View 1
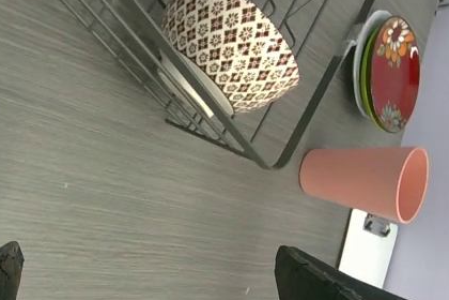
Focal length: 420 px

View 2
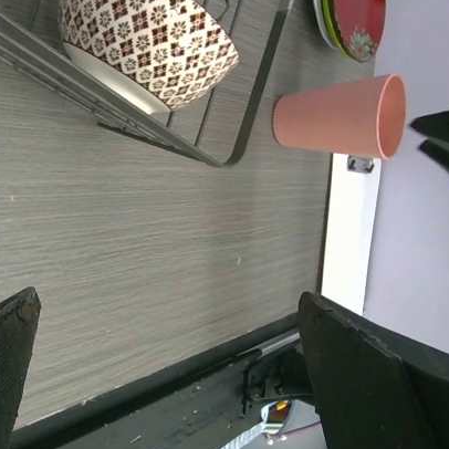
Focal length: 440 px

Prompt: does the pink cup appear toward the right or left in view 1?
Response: right

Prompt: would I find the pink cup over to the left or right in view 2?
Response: right

